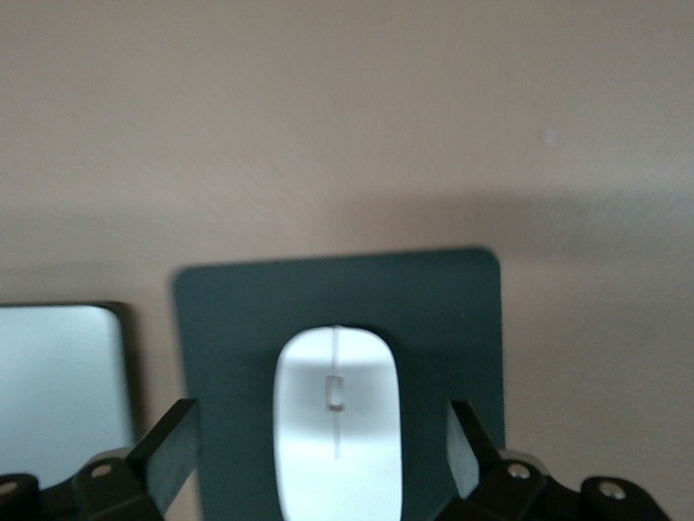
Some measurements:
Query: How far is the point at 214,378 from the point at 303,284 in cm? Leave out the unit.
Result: 6.8
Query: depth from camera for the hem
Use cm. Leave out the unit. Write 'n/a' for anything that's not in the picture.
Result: n/a
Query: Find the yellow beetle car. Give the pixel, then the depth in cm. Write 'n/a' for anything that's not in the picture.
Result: n/a
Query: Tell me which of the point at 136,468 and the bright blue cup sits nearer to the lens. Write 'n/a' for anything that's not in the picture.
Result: n/a
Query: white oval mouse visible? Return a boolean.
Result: true
